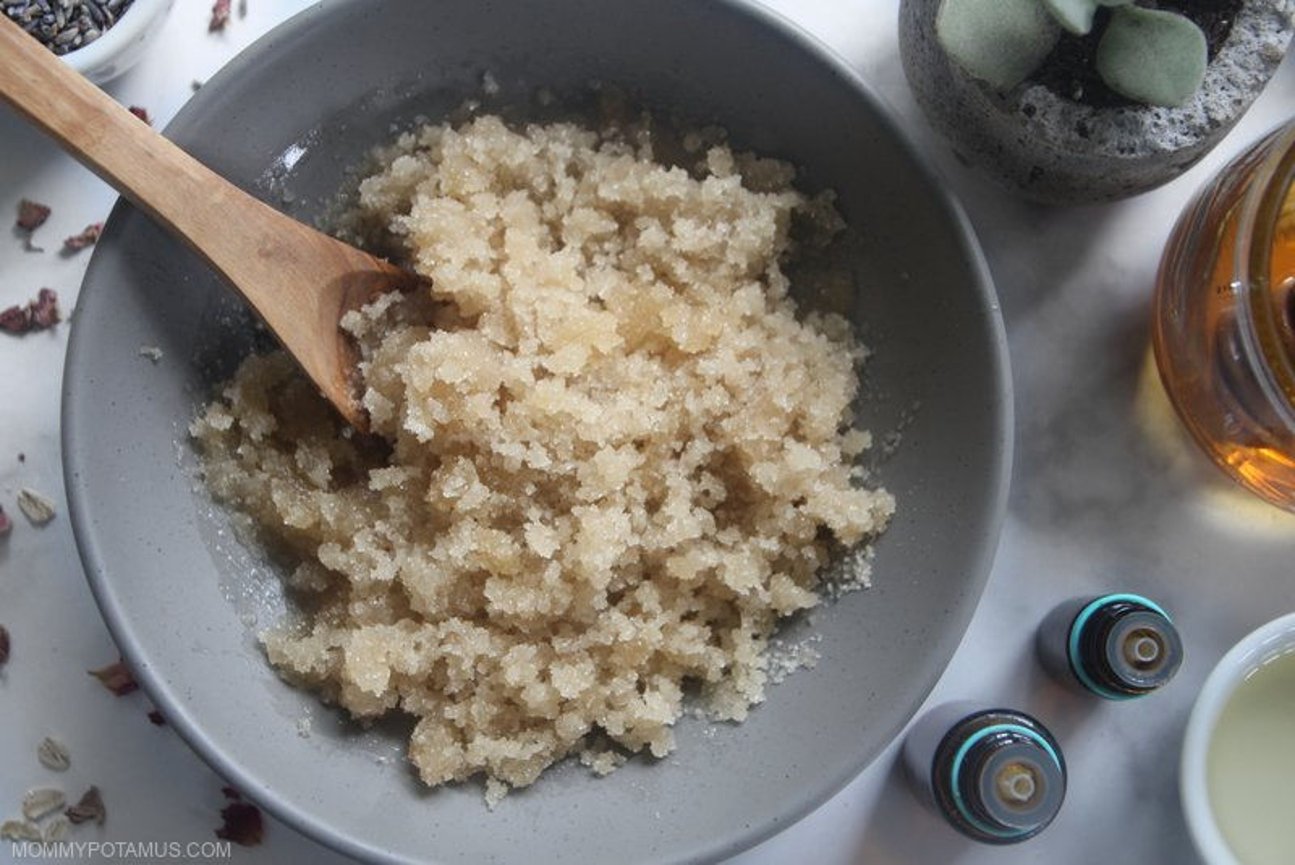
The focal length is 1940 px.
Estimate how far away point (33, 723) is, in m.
0.389
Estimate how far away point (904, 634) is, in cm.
36.5
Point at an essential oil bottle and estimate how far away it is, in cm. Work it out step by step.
Pixel: (986, 771)
Edges: (908, 732), (1061, 805)
Size in the image = √((1061 - 908)² + (805 - 732)²) = 170 px
True size ≈ 3.2 cm
Distance = focal length · true size / size in the image = 1940 · 3.2 / 170 = 36.5 cm
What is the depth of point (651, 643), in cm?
35.9
